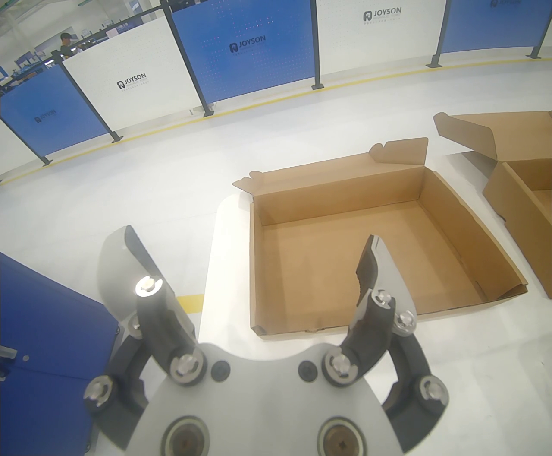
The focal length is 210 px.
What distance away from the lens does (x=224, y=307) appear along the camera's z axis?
0.328 meters

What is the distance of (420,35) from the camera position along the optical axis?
216.4cm

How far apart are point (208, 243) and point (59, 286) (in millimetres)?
786

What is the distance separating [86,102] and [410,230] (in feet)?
12.575

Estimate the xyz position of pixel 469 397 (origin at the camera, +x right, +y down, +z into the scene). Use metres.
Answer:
(0.225, 0.188, 0.202)

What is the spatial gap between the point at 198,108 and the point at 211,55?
0.723 m

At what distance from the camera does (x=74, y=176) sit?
2.552 metres

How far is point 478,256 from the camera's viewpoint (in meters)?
0.262

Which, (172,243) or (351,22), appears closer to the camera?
(172,243)

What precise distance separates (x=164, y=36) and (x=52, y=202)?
89.86 inches

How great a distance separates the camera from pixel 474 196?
36.0 centimetres

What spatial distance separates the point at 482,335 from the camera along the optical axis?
234 millimetres

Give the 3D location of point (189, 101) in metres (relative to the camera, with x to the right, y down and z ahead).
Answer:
(-1.046, -1.710, 2.714)

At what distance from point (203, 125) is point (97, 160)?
1.537m

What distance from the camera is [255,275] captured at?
285 mm

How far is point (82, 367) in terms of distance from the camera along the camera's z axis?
81.9cm

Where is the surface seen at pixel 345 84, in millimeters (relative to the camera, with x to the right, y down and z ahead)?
(987, -1831, 2550)

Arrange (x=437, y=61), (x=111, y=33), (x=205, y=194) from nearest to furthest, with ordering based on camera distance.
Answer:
(x=205, y=194), (x=111, y=33), (x=437, y=61)

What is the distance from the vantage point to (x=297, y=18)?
2.082 m

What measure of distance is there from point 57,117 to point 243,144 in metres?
2.841

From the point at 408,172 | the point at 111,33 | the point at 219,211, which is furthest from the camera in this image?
the point at 111,33

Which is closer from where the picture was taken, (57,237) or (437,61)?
(57,237)

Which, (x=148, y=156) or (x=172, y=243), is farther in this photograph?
(x=148, y=156)
